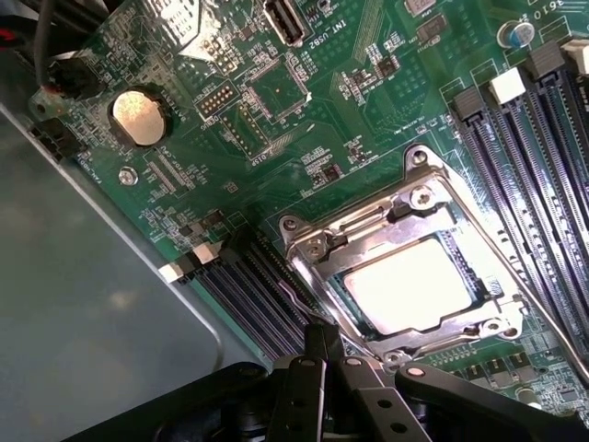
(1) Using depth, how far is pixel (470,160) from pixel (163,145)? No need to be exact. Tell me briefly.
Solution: I'd say 115 mm.
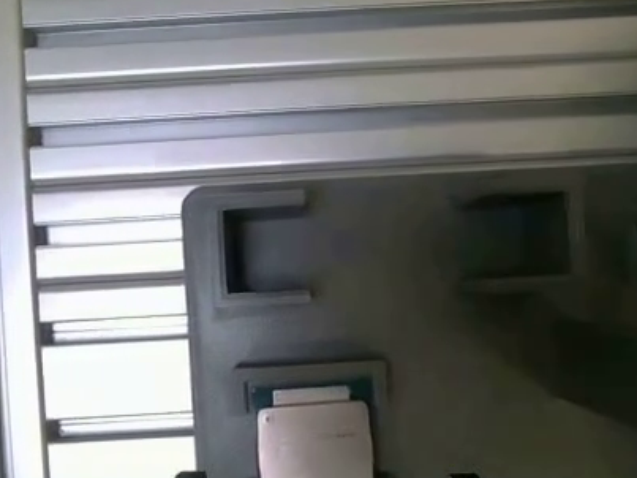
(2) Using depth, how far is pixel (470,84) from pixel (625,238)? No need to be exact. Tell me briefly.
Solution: I'd say 86 mm.
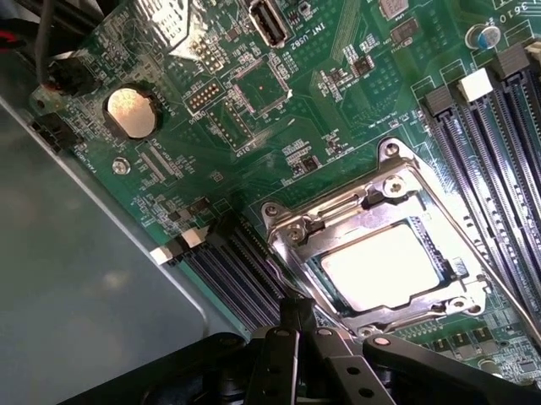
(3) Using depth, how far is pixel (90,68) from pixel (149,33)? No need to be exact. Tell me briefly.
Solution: I'd say 30 mm.
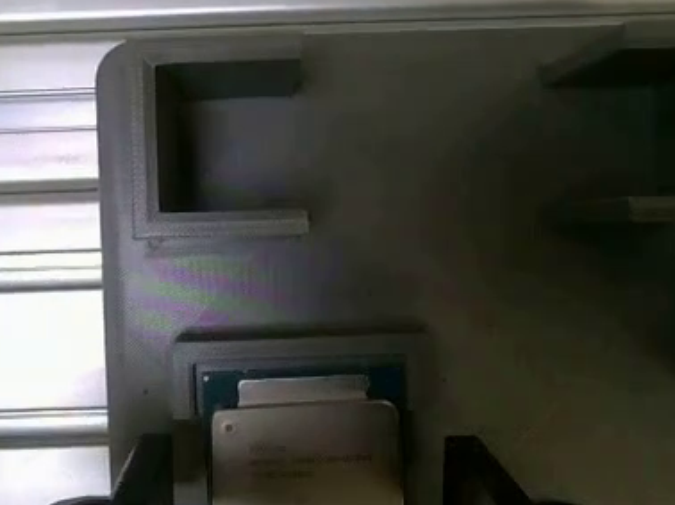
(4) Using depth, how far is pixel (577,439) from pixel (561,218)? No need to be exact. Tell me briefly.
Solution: I'd say 54 mm.
